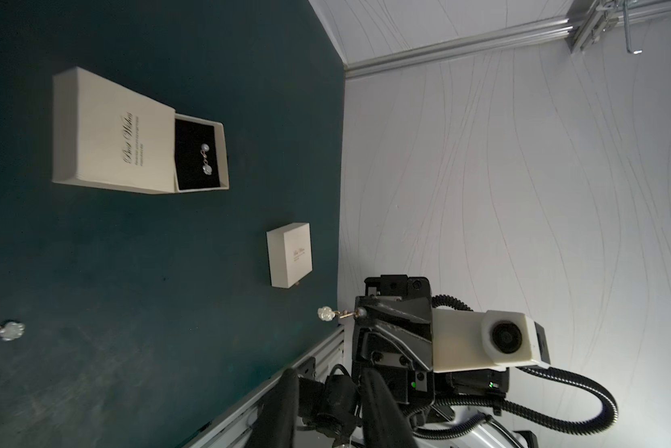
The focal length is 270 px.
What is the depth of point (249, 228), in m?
0.42
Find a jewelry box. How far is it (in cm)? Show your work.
Position in the image: (111, 133)
Endpoints: (134, 192), (145, 96)
Size in the image = √((145 - 134)² + (192 - 96)²) = 97 px
Actual size ≈ 8.0 cm
Depth = focal length · actual size / size in the image = 270 · 8.0 / 97 = 22.3 cm
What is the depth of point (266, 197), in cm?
45.7
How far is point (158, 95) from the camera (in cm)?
28.4
